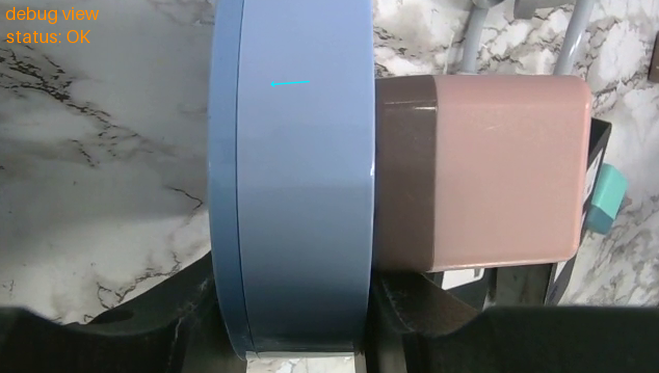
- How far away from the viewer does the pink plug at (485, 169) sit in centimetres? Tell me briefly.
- That's 8.8 cm.
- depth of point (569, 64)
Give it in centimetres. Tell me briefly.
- Approximately 19.2 cm.
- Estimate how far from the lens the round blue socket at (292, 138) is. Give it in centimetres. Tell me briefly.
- Approximately 7.5 cm.
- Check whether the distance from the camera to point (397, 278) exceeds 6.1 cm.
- Yes.
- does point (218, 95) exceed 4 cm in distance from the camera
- Yes.
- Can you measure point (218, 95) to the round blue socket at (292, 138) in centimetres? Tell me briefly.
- Approximately 1.4 cm.
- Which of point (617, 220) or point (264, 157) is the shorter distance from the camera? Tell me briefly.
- That would be point (264, 157).
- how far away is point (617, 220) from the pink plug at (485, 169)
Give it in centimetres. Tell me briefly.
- ~39.8 cm
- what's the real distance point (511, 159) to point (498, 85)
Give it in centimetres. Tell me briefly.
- ~1.5 cm
